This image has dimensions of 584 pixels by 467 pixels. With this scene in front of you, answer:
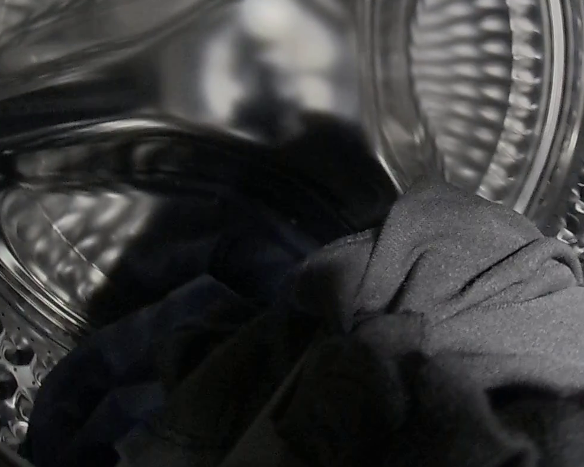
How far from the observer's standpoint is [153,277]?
0.206 meters

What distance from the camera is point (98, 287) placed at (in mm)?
214

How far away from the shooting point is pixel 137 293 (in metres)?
0.212

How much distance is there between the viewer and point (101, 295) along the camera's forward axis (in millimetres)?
216

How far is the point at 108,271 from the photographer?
0.691ft

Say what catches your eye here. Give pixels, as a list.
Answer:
- grey garment (479,367)

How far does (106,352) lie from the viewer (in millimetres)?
181
